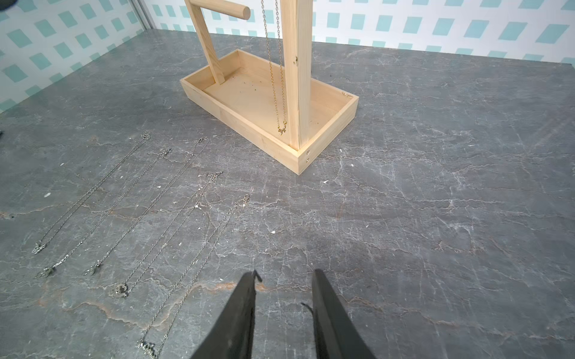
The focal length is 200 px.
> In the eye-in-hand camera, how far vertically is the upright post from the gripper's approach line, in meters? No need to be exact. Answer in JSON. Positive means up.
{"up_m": 0.08}
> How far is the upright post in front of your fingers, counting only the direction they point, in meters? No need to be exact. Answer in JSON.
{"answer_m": 0.16}
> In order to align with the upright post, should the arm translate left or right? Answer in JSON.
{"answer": "right"}
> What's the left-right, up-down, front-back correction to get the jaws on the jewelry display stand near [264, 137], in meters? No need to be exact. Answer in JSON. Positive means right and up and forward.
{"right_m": -0.03, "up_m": 0.00, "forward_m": 0.22}
